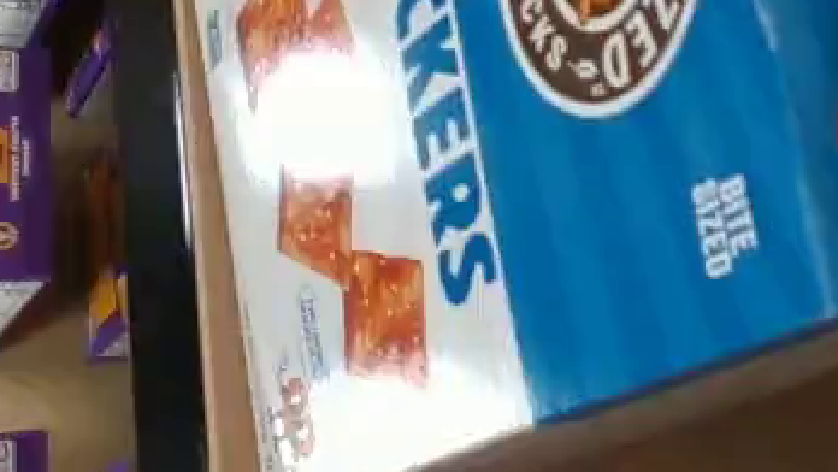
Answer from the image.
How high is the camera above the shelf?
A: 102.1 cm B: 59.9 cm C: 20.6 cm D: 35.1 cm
D
